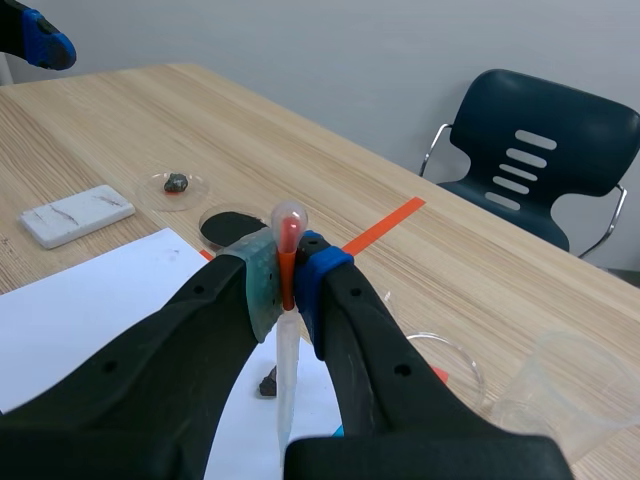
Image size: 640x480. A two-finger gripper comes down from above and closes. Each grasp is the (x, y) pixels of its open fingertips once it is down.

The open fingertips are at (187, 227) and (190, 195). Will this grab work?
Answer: No

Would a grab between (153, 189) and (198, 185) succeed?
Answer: Yes

